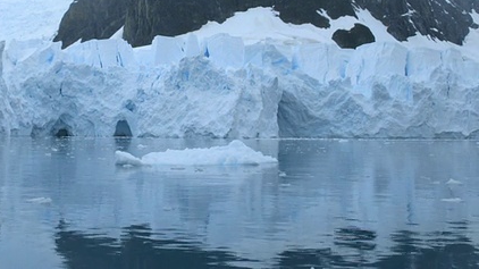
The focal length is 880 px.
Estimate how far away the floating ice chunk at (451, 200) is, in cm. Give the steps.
Opposite edges: (441, 200), (462, 200)
Real size ≈ 30.5 cm
Apparent size = 462 - 441 = 21 px
Depth = focal length * real size / apparent size = 880 * 30.5 / 21 = 1278.1 cm
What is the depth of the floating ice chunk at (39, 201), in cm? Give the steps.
Opposite edges: (27, 200), (52, 200)
Real size ≈ 33.4 cm
Apparent size = 52 - 27 = 25 px
Depth = focal length * real size / apparent size = 880 * 33.4 / 25 = 1175.7 cm
